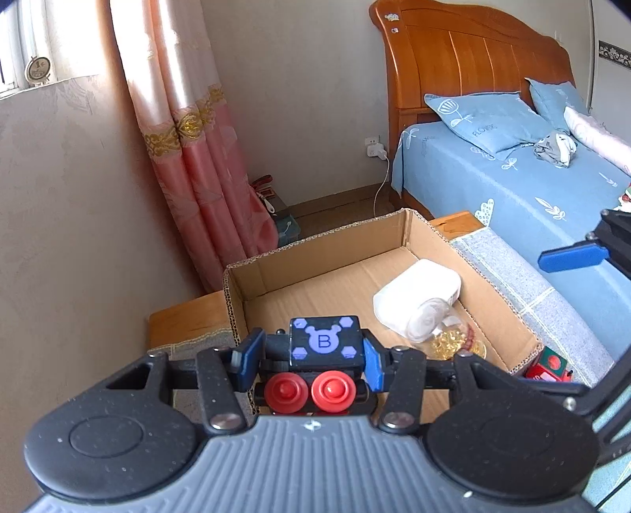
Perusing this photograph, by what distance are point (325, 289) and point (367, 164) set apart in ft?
4.039

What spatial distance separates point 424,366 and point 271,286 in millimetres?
295

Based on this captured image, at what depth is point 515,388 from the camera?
0.211ft

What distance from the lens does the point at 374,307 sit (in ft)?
1.023

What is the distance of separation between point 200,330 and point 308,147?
1.122 meters

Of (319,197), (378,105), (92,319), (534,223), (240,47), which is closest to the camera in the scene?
(92,319)

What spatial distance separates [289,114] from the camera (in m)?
1.158

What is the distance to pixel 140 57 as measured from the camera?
349mm

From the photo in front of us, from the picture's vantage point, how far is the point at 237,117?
1.095 metres

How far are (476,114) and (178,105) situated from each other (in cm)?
115.0

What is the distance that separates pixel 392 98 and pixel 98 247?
1.244 metres

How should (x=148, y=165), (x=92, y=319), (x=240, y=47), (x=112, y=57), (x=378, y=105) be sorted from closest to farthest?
(x=92, y=319) → (x=112, y=57) → (x=148, y=165) → (x=240, y=47) → (x=378, y=105)

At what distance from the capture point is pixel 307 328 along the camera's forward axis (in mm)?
134

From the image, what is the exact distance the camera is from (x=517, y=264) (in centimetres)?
37.2

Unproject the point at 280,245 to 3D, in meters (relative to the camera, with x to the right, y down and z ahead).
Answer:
(-0.118, -0.076, 1.112)

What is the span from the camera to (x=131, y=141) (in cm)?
47.1

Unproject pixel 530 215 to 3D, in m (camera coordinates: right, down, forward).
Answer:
(0.603, -0.138, 0.640)

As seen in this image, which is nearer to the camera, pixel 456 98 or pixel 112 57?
pixel 112 57

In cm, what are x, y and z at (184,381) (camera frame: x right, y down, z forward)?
(-4.5, 4.1, 9.1)

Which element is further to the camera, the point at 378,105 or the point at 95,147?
the point at 378,105

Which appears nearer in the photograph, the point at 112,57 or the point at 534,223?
the point at 112,57

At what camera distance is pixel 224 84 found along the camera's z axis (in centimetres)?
98.5

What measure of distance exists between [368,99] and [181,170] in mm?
1043
